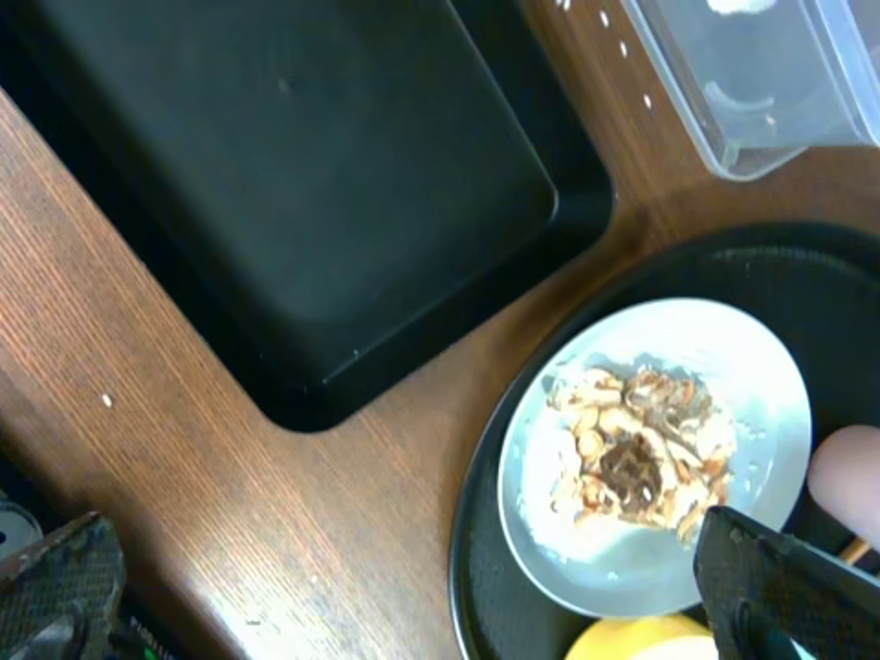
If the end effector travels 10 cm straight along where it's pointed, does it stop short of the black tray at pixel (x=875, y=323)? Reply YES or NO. YES.
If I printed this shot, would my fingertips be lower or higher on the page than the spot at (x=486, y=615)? Higher.
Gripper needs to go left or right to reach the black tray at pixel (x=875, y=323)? right
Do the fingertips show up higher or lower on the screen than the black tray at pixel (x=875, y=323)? Lower.
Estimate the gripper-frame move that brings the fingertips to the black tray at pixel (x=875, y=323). Right 27.8 cm, then down 8.0 cm, then forward 25.2 cm.
